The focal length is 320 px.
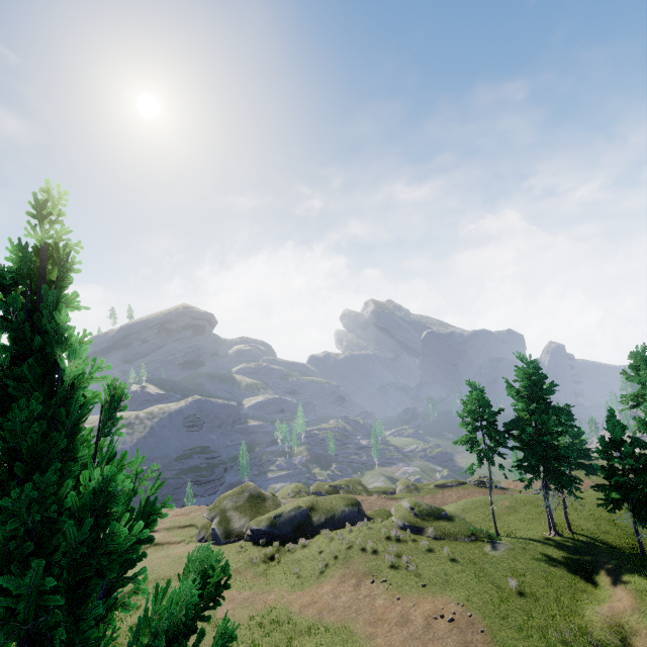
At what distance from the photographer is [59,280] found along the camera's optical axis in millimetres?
2945

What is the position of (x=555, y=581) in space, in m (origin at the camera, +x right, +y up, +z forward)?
(14.07, -15.67, 19.62)

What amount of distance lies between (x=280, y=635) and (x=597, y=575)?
1930cm

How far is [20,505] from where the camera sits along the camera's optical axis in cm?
192

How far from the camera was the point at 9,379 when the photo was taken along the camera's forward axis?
8.56 feet

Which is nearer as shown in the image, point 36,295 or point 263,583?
point 36,295

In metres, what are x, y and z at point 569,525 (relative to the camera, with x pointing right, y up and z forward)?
(19.00, -15.57, 24.97)

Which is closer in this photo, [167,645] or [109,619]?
[167,645]

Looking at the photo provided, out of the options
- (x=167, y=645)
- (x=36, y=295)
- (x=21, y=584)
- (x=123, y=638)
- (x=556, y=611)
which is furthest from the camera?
(x=123, y=638)

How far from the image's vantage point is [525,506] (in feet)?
104

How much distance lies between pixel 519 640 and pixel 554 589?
4.85 m

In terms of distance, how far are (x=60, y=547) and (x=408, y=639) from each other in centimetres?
2224

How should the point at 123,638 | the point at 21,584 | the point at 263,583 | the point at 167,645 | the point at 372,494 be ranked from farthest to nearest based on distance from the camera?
the point at 372,494 > the point at 263,583 > the point at 123,638 > the point at 167,645 > the point at 21,584

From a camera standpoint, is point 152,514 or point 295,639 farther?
point 295,639

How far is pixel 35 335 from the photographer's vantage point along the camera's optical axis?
2.70 metres

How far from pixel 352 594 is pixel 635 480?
63.5 ft

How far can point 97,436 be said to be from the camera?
9.73 ft

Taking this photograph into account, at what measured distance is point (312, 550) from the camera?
93.4ft

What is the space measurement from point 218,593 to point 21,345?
2852 mm

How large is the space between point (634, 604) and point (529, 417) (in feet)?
37.4

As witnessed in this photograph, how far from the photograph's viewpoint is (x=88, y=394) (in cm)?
278

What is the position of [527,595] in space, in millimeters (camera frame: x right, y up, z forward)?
(11826, -15817, 18781)

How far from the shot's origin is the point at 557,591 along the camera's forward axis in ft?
61.8
